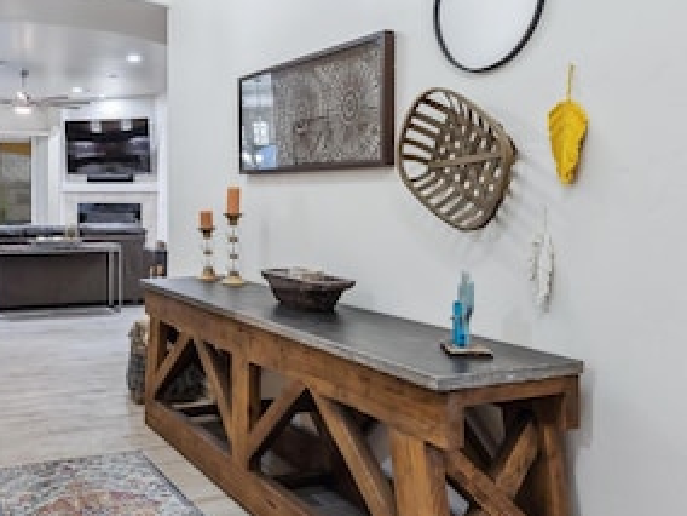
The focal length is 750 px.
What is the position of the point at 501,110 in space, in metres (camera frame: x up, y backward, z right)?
(0.49, -2.55, 0.50)

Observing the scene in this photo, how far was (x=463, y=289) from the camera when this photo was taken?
233 cm

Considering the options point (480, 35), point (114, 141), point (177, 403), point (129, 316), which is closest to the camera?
point (480, 35)

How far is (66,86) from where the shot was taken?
1035cm

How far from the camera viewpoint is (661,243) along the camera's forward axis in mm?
2138

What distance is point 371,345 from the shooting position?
2.43 m

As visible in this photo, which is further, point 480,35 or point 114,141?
point 114,141

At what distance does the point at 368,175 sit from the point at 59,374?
3.02 metres

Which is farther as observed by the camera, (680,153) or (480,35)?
(480,35)

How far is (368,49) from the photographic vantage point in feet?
10.1

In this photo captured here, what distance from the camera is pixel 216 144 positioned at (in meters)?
4.42

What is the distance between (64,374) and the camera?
506cm

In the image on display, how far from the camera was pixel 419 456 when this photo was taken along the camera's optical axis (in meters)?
2.15

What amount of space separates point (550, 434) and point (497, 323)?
40cm

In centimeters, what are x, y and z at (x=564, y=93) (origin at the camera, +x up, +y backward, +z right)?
(50, -234, 64)

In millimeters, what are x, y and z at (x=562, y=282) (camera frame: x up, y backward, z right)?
(-59, -2387, 621)

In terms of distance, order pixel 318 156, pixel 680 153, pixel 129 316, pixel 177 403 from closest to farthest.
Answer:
pixel 680 153
pixel 318 156
pixel 177 403
pixel 129 316

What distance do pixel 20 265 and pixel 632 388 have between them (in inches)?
259

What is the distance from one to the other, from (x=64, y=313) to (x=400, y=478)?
239 inches

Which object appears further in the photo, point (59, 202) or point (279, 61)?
point (59, 202)

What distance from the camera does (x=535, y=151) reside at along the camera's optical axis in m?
2.44

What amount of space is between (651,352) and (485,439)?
0.71 metres

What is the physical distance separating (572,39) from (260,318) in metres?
1.45
